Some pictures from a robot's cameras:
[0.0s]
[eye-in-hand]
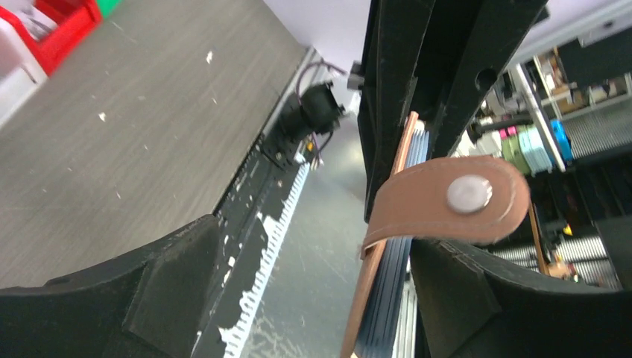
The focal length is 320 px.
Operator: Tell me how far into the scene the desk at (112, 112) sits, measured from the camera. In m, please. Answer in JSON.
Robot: {"result_m": 0.422}
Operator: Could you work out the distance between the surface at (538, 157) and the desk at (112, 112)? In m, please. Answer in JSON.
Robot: {"result_m": 5.105}
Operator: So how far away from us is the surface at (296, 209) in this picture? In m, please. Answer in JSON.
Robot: {"result_m": 0.620}
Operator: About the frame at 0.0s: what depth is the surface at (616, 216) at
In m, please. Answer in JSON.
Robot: {"result_m": 3.790}
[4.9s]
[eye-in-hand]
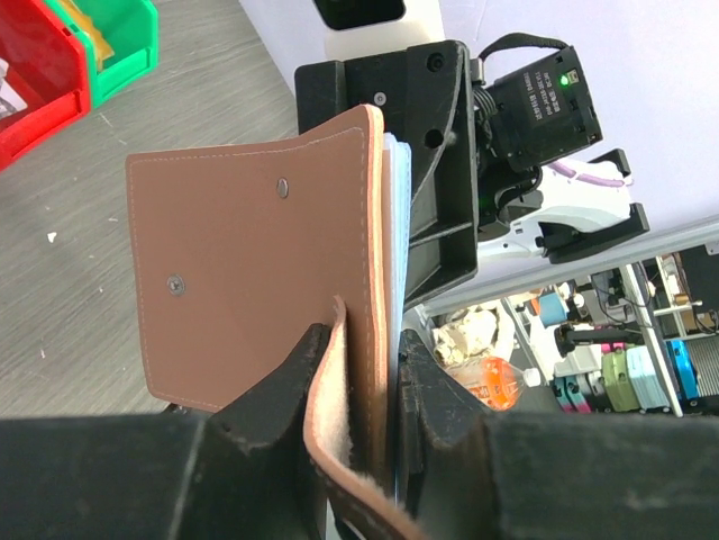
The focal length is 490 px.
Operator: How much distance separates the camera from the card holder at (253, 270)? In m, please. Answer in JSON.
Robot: {"result_m": 0.152}
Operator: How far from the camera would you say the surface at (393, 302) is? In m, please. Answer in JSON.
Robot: {"result_m": 0.116}
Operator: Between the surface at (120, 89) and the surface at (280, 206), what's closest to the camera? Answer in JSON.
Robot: {"result": "surface at (280, 206)"}
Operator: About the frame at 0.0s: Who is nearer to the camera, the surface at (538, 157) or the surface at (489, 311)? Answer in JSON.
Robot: {"result": "surface at (489, 311)"}
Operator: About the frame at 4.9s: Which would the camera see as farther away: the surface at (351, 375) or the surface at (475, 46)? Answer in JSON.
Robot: {"result": "surface at (475, 46)"}
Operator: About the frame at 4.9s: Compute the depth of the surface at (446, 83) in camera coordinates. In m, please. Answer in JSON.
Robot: {"result_m": 0.191}
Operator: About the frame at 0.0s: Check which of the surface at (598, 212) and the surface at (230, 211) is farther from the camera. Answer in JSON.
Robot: {"result": "surface at (598, 212)"}
